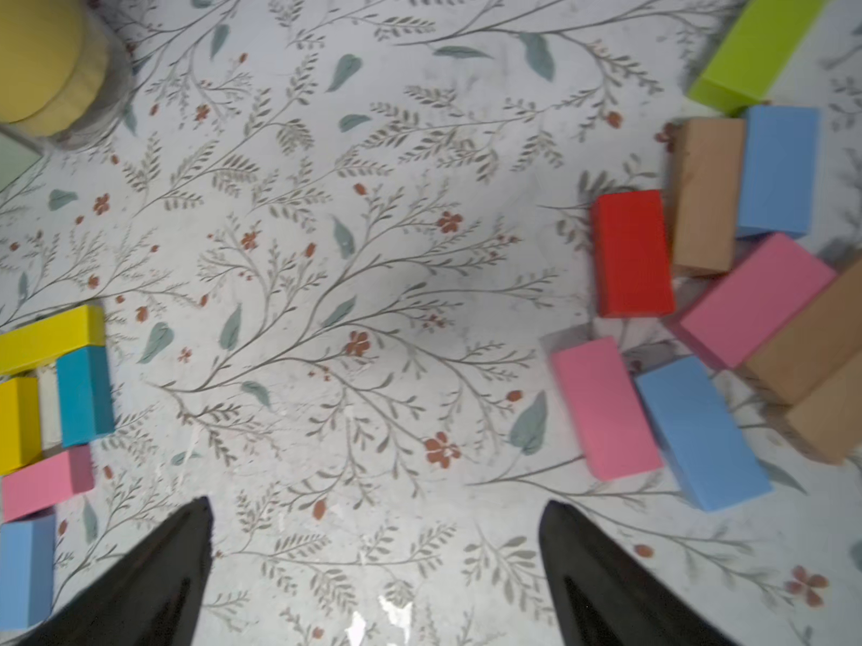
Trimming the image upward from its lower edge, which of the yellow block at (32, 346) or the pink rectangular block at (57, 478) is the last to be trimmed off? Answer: The yellow block.
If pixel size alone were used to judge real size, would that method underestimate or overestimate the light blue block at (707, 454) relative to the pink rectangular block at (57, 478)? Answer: Overestimate.
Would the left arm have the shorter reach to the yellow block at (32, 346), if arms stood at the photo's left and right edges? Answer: Yes.
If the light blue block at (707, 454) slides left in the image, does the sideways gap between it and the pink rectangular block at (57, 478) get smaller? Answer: Yes.
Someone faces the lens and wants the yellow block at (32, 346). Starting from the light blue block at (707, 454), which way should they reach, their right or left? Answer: Right.
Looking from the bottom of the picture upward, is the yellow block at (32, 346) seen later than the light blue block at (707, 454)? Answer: Yes.
